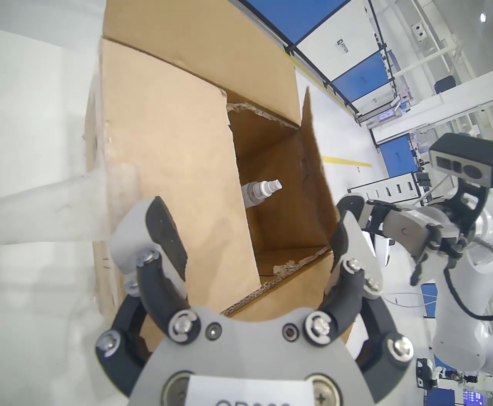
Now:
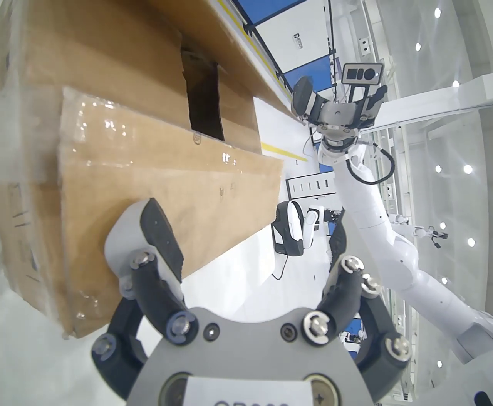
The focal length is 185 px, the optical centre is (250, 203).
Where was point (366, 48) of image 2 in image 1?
[421, 33]
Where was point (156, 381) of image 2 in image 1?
on the gripper
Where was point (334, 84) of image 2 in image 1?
[391, 79]
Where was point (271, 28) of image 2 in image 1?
[312, 43]
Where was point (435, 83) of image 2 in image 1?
out of view
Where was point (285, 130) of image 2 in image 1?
[341, 137]
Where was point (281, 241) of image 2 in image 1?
hidden
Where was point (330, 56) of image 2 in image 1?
[381, 51]
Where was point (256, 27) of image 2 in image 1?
[297, 46]
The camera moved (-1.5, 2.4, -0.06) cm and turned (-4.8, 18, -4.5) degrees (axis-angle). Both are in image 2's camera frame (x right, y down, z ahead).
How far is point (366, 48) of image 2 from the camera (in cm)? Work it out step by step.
In image 1: (421, 33)
Lens distortion: too large to triangulate
Estimated depth ~ 456.1 cm
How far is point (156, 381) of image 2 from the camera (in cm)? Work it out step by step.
In image 1: it moves with the camera, so can't triangulate
Estimated depth ~ 4.9 cm
